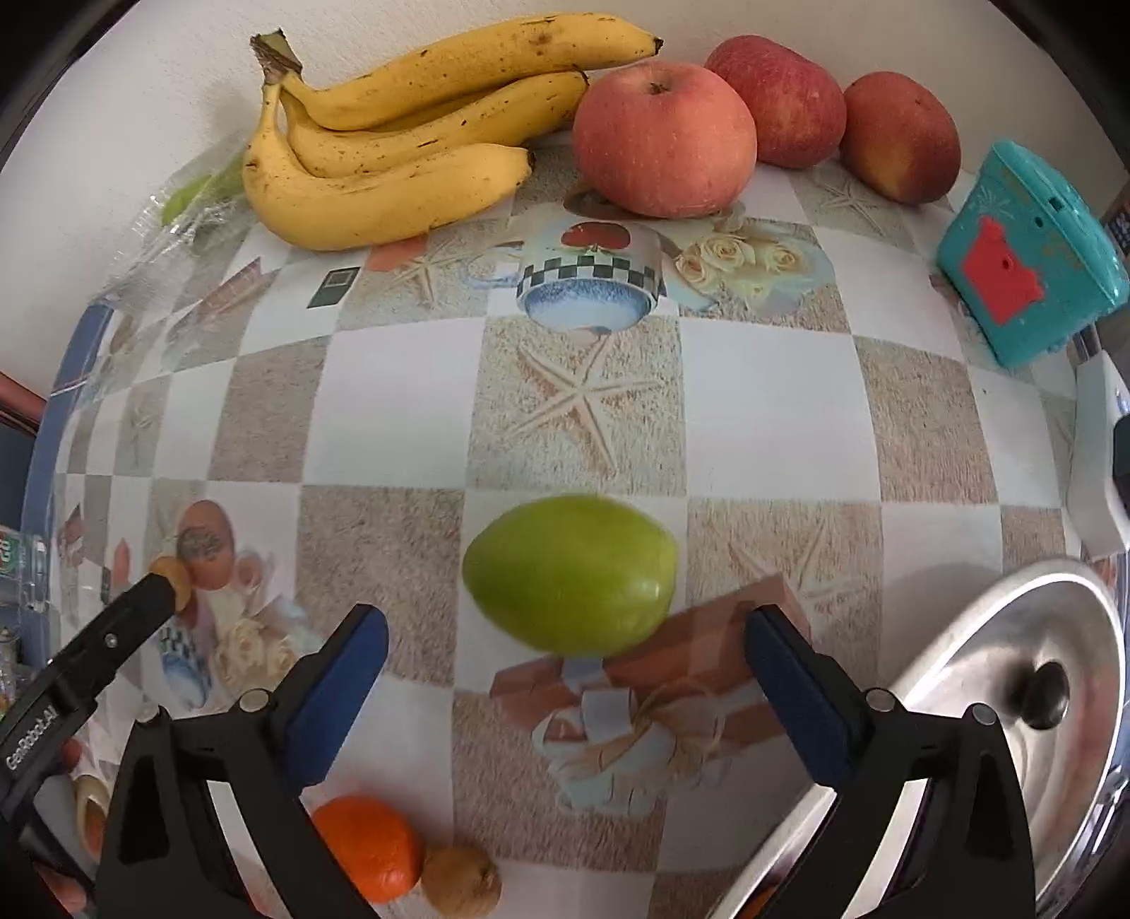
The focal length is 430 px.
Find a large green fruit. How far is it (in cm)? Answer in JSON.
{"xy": [574, 575], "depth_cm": 8.7}
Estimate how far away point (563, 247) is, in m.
0.15
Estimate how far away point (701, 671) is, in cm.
10.9
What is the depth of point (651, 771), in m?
0.10
